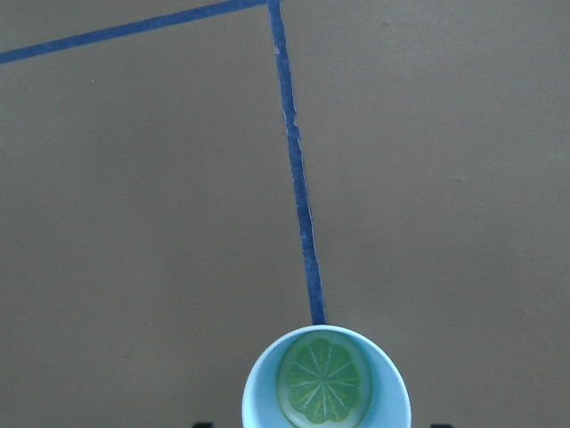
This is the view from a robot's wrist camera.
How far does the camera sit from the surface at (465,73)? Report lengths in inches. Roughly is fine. 11 in
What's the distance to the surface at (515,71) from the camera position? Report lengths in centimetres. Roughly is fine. 28 cm
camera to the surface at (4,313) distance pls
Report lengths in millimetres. 309 mm
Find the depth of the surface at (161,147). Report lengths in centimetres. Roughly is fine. 31 cm
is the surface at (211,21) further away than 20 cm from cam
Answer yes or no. yes
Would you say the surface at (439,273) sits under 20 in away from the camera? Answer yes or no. yes
